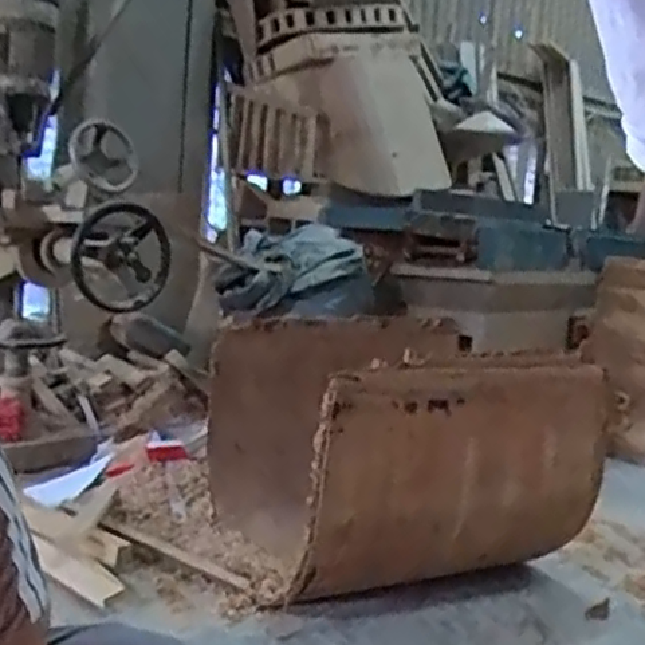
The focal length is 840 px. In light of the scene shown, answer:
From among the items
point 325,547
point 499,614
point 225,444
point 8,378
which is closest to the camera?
point 325,547

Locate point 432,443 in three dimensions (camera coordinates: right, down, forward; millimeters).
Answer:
(197, 216, 1498)

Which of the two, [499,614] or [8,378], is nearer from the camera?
[499,614]

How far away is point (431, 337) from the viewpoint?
2.18 meters

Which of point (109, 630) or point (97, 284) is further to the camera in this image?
point (97, 284)

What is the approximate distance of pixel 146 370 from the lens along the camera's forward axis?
2.73 meters

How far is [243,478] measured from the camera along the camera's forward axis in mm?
1890

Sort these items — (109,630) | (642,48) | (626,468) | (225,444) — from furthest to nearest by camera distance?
(626,468)
(225,444)
(109,630)
(642,48)

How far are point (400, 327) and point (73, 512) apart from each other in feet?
2.98

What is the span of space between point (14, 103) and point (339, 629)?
164.6 cm

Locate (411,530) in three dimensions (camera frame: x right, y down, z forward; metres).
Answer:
(0.158, 0.371, 1.499)

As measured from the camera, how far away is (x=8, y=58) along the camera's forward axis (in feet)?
7.28

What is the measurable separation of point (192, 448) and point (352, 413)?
2.439 feet

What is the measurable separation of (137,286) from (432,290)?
86.6 cm

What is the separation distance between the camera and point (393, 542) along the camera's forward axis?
1.48 meters

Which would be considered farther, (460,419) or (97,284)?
(97,284)

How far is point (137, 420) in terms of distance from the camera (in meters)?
2.56

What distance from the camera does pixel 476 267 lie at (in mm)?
2441

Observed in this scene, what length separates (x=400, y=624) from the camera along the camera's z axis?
154.5 cm

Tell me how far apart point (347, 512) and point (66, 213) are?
1.16 m

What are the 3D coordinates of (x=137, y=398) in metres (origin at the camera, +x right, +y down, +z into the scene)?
(-0.578, 0.239, 2.616)

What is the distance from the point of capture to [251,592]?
1600 mm

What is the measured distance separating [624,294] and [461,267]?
670mm
